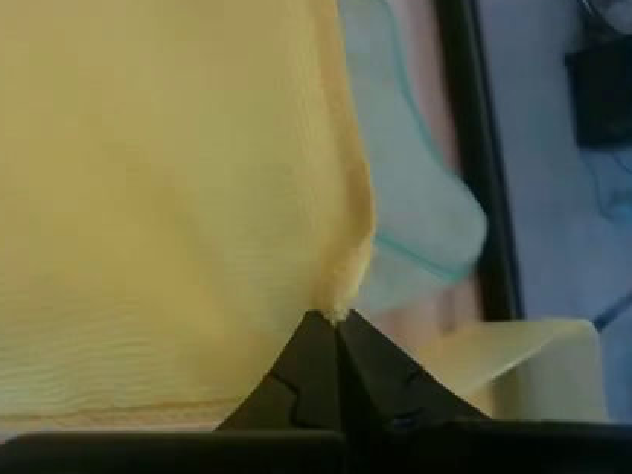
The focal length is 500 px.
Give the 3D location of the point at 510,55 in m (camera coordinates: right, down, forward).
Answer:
(0.815, -0.764, 2.161)

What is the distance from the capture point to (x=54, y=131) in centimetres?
15.5

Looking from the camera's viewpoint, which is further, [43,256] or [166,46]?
[166,46]

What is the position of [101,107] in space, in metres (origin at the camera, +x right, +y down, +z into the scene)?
(-0.074, -0.045, 0.165)

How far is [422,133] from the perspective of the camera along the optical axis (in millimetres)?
302

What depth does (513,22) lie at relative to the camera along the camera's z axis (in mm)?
2193

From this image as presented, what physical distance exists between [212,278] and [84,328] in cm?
4.6

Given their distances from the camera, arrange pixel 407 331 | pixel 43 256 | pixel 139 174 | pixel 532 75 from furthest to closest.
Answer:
1. pixel 532 75
2. pixel 407 331
3. pixel 139 174
4. pixel 43 256

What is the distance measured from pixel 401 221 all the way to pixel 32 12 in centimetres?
20.2

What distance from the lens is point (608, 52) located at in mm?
2361

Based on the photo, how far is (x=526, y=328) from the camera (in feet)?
0.97

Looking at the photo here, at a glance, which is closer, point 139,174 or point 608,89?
point 139,174

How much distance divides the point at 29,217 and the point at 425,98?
0.24 meters

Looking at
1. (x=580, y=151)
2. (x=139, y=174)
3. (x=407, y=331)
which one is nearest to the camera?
(x=139, y=174)

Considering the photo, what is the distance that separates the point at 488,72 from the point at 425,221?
0.11 metres

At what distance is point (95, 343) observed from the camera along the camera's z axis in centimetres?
15.1

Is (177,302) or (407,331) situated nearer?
(177,302)

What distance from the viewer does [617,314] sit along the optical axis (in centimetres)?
270.7

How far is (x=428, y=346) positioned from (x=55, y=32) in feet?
0.83

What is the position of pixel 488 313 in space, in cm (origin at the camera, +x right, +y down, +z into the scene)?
(11.5, 5.1, 34.1)

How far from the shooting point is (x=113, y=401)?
0.502ft

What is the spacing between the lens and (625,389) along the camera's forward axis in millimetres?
2701

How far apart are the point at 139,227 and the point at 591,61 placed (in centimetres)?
273.7
